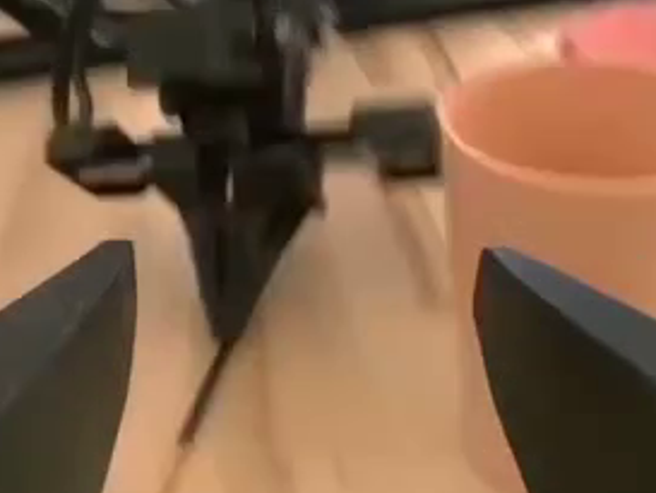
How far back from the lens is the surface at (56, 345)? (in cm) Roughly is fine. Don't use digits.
Seven centimetres.

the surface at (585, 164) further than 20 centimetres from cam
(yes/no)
Yes.

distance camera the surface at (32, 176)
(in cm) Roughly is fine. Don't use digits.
Forty-seven centimetres.

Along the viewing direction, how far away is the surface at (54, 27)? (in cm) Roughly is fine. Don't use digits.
Fifty-seven centimetres.

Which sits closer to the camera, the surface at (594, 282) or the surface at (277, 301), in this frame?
The surface at (594, 282).

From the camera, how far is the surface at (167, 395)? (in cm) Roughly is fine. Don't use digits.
Thirty-two centimetres.

